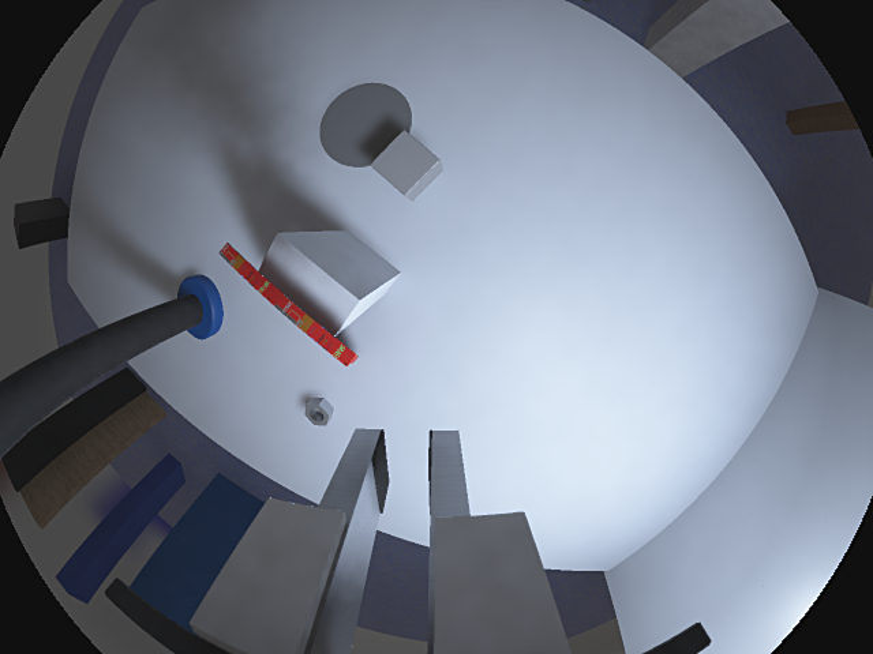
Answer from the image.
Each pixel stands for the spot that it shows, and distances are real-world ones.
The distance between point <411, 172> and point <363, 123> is 9.5 centimeters.
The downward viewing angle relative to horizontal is 71 degrees.
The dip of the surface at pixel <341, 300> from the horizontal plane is 0 degrees.
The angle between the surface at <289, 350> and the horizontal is 0 degrees.
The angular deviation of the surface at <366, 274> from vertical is 0 degrees.
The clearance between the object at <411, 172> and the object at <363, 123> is 0.6 centimeters.
